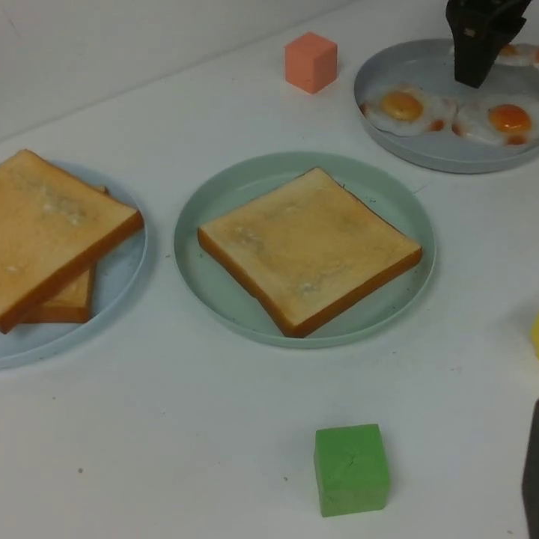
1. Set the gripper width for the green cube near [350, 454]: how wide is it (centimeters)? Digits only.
3.6
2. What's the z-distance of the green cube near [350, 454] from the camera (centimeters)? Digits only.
34.7
